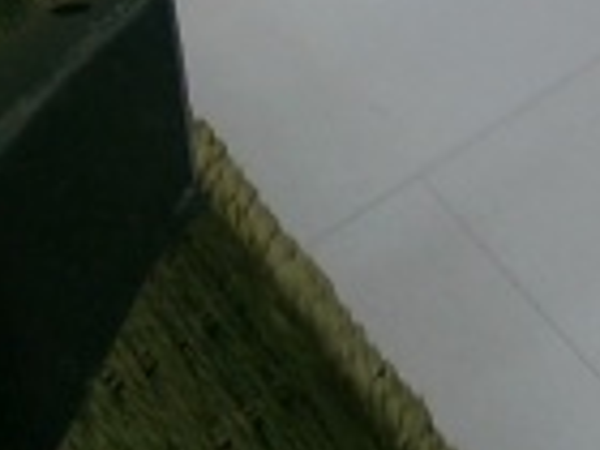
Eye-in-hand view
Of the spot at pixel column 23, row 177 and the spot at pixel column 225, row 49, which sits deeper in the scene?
The spot at pixel column 225, row 49.
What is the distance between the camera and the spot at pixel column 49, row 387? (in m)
0.081 meters.
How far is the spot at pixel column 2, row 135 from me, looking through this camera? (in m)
0.073 meters.
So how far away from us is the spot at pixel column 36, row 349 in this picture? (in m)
0.078 meters.
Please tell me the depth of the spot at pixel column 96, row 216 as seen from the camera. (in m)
0.085 meters.
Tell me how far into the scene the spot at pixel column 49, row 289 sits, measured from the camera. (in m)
0.079 meters.
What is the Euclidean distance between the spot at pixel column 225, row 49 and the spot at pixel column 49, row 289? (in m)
0.229 meters.
